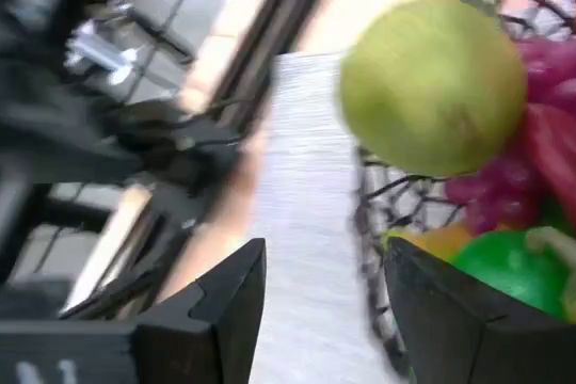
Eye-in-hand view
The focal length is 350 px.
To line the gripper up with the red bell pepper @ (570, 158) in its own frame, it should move 8.6 cm to the right and 2.5 cm up.
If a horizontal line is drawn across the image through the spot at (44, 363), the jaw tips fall above it.
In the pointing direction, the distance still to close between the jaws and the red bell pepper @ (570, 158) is 2.0 cm.
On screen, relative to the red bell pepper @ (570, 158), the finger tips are lower.
